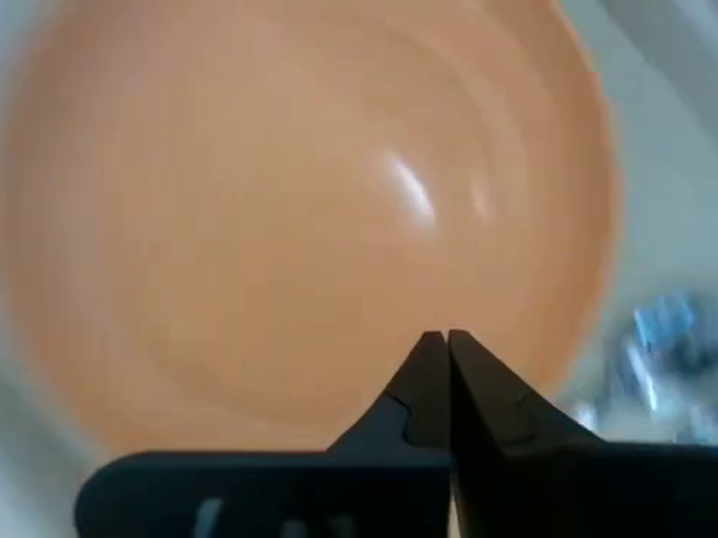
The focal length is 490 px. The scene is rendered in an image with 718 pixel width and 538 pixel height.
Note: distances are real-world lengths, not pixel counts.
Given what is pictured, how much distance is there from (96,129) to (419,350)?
19.3 centimetres

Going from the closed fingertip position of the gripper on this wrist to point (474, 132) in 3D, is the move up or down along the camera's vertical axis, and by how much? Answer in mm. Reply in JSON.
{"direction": "up", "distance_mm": 75}

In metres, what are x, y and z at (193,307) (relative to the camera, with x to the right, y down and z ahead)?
(-0.071, 0.017, 0.214)

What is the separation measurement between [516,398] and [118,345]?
185mm

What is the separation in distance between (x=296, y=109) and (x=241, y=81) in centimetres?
2.7

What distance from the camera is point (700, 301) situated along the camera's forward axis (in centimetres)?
20.0

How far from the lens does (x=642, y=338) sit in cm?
20.0

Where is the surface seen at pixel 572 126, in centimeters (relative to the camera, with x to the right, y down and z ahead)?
(8.1, -5.4, 18.0)

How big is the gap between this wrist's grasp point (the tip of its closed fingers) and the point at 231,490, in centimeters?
7.7

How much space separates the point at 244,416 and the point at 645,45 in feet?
0.76

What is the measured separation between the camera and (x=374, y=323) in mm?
205

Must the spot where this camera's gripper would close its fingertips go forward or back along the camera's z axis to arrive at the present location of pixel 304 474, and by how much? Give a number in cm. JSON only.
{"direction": "back", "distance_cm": 7.3}

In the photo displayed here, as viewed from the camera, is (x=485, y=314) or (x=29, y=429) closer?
(x=485, y=314)

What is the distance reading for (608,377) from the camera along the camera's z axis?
7.90 inches

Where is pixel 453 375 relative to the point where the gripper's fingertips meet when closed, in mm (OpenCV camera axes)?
(0, -1, -24)

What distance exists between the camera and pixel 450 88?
0.20m

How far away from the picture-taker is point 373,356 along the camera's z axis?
204 millimetres

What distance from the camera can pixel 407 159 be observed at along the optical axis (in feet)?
0.67

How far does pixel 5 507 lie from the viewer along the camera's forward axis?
20.6 centimetres

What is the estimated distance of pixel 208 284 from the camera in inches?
8.44

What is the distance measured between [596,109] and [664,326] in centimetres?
9.7

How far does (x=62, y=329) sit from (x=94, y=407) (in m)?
0.04

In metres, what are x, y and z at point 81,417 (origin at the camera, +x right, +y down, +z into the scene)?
(-0.108, 0.058, 0.194)

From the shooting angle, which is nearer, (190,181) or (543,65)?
(543,65)
